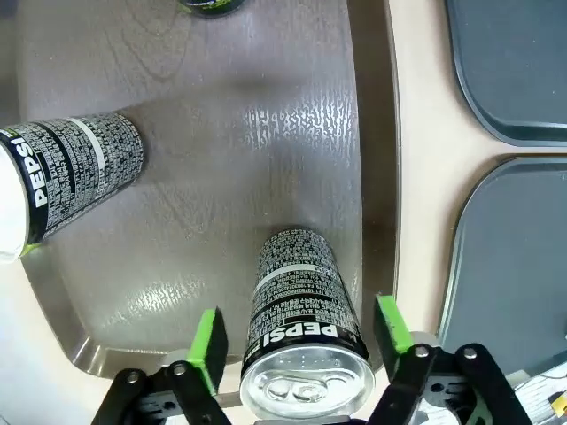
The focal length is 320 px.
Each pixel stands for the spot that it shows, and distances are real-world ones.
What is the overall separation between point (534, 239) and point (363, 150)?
18.1 centimetres

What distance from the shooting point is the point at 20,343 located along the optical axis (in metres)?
0.27

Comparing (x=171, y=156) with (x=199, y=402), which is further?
(x=171, y=156)

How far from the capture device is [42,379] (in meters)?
0.30

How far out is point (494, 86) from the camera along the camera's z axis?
17.8 cm

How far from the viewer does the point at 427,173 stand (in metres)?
0.20

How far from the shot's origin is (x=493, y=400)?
0.07 metres

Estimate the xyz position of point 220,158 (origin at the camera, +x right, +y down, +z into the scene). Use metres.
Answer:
(-0.040, -0.036, 0.197)

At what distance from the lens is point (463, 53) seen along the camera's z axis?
0.17 metres

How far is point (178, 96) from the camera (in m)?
0.18

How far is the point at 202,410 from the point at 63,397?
0.40m

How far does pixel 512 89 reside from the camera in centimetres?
17.8

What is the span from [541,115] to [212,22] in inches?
9.76

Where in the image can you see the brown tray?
[221, 177]

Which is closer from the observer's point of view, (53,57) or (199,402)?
(199,402)

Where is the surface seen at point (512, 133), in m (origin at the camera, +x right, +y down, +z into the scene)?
(0.169, -0.062, 0.189)

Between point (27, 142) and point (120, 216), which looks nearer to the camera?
point (27, 142)

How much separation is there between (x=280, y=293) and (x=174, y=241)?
112mm
